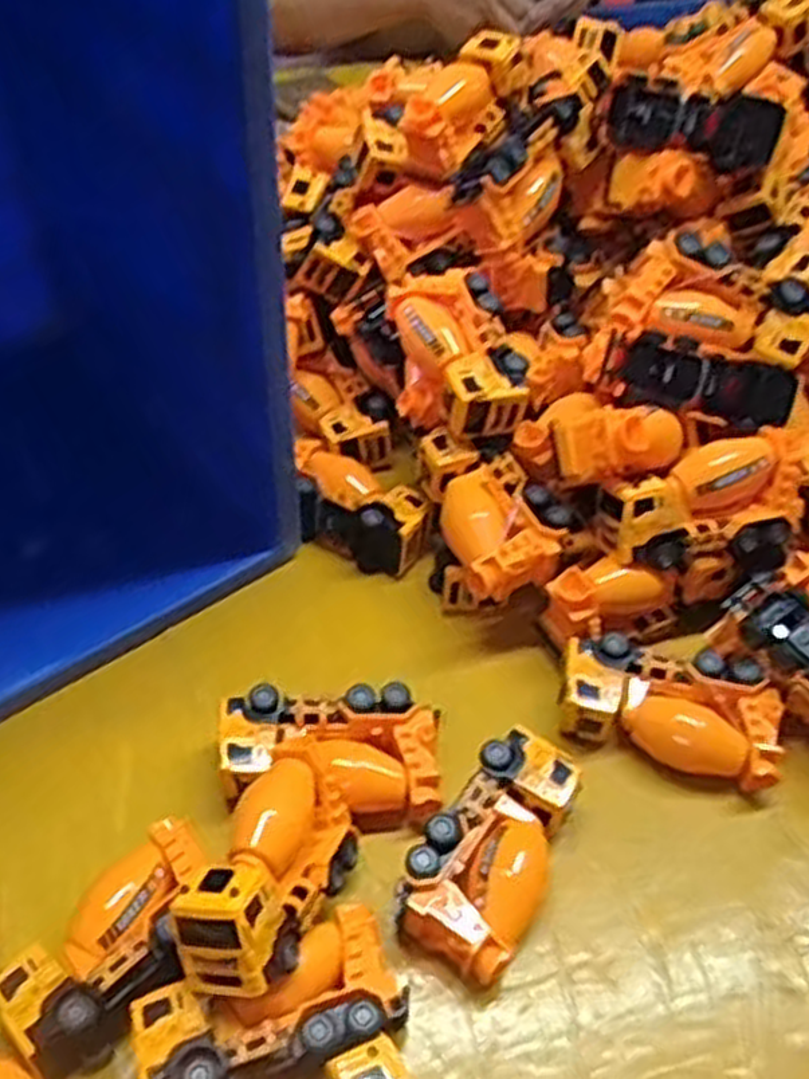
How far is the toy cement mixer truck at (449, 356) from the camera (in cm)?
55.6
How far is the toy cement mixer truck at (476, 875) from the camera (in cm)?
44.0
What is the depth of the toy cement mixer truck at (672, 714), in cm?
49.1
